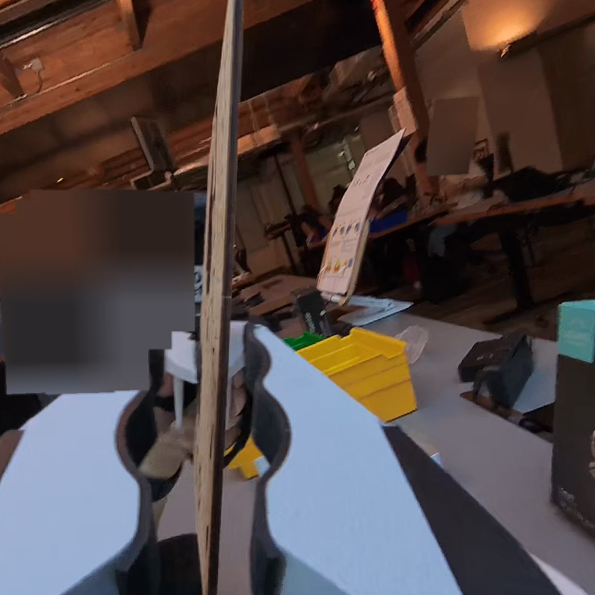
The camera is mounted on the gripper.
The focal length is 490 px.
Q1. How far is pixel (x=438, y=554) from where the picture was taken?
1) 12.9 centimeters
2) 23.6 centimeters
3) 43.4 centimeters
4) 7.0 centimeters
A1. 4) 7.0 centimeters

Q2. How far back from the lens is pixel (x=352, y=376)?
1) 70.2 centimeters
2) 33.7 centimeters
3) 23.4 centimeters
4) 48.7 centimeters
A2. 1) 70.2 centimeters

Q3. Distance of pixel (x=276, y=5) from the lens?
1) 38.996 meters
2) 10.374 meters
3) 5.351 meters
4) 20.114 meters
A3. 3) 5.351 meters

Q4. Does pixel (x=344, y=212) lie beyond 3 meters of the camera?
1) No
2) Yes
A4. 1) No

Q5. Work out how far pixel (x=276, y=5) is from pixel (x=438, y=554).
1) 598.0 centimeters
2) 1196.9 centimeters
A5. 1) 598.0 centimeters

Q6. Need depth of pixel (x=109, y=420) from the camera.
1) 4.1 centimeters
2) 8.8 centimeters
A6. 2) 8.8 centimeters

